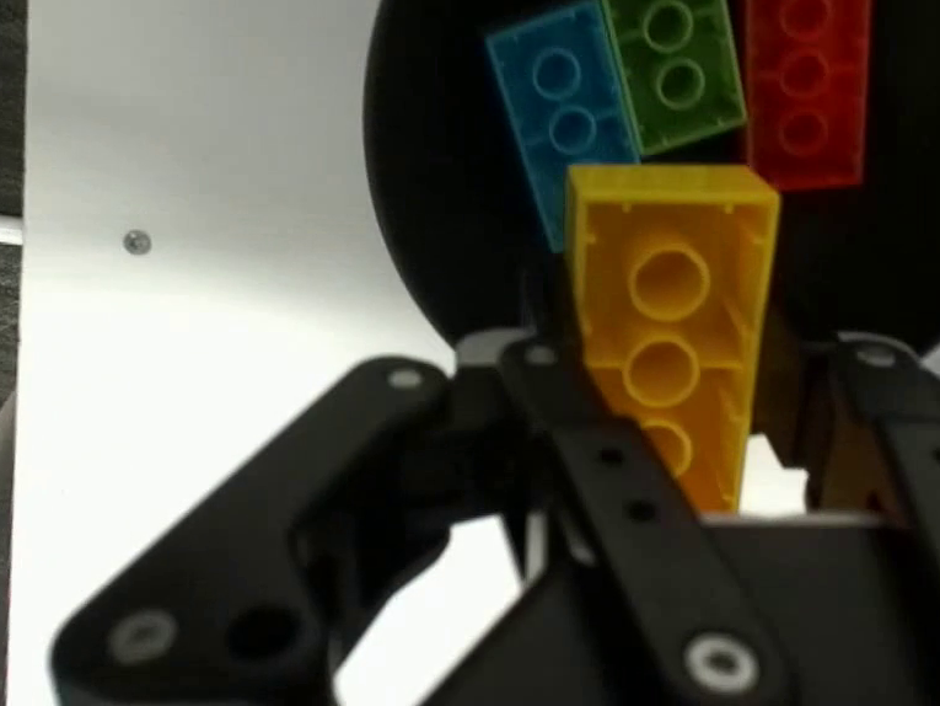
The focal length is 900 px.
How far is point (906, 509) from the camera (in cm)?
9.0
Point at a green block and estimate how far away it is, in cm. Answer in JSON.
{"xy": [667, 17], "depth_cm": 22.9}
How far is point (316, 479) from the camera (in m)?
0.099
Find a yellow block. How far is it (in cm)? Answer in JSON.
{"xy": [667, 244], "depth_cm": 14.9}
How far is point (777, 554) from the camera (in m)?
0.091
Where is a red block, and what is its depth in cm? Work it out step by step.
Position in the image: (809, 65)
Endpoints: (742, 68), (868, 68)
Size in pixels = 868 - 742 = 126 px
Physical size ≈ 3.1 cm
Depth = focal length × physical size / size in pixels = 900 × 3.1 / 126 = 22.1 cm
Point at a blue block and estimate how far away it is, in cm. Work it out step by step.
Position in the image: (558, 86)
Endpoints: (515, 142), (623, 108)
Size in pixels = √((623 - 515)² + (142 - 108)²) = 113 px
Physical size ≈ 2.9 cm
Depth = focal length × physical size / size in pixels = 900 × 2.9 / 113 = 23.1 cm
